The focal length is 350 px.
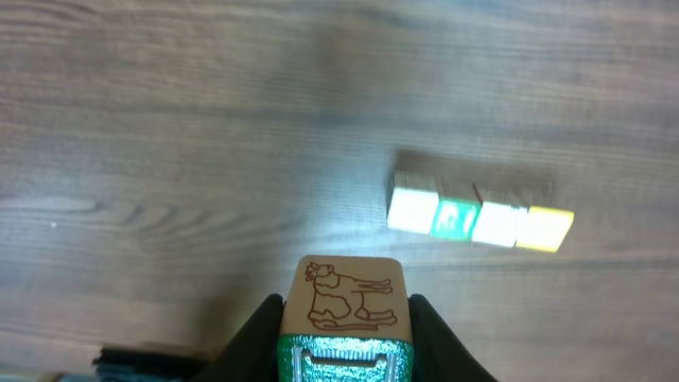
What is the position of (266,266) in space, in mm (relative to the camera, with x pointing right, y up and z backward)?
(-68, -69, -317)

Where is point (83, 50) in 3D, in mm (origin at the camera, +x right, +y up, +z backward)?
(-180, 99, -238)

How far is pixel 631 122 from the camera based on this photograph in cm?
22.4

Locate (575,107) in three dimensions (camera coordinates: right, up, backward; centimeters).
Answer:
(15.3, 5.5, -22.3)

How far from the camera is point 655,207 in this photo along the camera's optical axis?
0.250 metres

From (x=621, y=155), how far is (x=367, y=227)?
7.34 inches

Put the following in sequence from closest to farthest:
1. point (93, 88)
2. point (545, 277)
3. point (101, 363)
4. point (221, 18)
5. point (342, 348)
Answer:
1. point (342, 348)
2. point (221, 18)
3. point (93, 88)
4. point (545, 277)
5. point (101, 363)

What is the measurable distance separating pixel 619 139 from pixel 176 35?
0.305 meters

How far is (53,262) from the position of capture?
13.54 inches

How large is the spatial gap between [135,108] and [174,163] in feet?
0.159

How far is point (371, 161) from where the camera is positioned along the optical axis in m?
0.256

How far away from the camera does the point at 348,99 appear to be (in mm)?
236

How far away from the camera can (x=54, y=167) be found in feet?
0.942

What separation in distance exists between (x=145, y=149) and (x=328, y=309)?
251 millimetres

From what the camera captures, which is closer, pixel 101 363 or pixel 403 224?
pixel 403 224

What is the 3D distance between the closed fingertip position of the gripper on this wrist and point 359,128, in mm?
170

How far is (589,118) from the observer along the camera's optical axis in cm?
22.5

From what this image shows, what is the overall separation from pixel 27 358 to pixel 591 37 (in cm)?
66.2

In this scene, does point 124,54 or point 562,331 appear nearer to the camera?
point 124,54

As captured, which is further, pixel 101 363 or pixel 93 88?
pixel 101 363

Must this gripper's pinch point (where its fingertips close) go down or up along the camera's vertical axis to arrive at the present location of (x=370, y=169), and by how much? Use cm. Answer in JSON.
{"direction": "up", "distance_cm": 5.1}

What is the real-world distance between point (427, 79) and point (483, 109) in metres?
0.044

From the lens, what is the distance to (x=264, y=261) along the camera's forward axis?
1.028 feet

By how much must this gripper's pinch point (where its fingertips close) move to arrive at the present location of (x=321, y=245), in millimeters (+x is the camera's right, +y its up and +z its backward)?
(-15, -13, -203)

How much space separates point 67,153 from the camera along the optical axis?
11.01 inches

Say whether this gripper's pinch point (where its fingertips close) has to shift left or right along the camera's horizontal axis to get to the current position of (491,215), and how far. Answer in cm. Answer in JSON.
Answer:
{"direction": "right", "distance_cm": 10.3}

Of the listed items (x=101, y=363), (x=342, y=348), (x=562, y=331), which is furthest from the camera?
(x=101, y=363)
